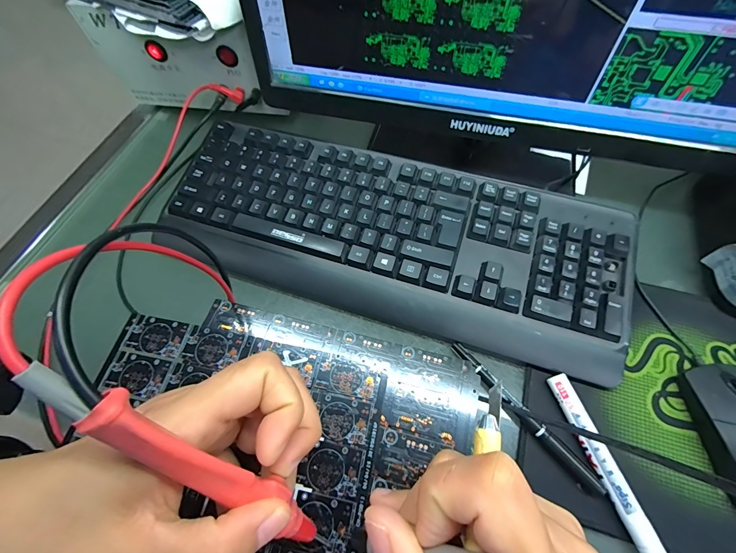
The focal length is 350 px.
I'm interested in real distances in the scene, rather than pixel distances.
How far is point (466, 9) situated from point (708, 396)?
338 mm

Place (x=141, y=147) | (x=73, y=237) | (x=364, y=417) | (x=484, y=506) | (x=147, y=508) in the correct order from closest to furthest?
(x=484, y=506)
(x=147, y=508)
(x=364, y=417)
(x=73, y=237)
(x=141, y=147)

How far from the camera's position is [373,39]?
0.943 ft

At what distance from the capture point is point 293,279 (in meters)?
0.333

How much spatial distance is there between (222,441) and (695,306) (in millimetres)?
392

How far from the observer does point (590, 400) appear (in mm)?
269

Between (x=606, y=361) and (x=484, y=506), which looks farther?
(x=606, y=361)

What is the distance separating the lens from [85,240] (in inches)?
15.46

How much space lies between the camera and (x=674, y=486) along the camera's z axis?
0.830 feet

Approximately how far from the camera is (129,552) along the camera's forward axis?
113mm

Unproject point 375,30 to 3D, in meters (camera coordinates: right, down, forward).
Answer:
(0.006, -0.201, 0.282)

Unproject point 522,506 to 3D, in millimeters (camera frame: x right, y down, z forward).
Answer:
(44, 66, 98)

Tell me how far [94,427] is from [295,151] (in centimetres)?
30.9

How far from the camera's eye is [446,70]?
292mm

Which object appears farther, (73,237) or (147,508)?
(73,237)

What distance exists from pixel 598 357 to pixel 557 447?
78 millimetres

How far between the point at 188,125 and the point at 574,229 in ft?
1.405

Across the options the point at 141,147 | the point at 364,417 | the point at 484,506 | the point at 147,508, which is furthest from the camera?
the point at 141,147

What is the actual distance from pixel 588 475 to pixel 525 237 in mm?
187

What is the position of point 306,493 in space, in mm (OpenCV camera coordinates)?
(-31, 110, 176)

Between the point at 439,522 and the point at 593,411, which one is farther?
the point at 593,411

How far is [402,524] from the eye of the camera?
117 millimetres

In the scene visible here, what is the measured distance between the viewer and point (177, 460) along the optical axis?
0.113 meters
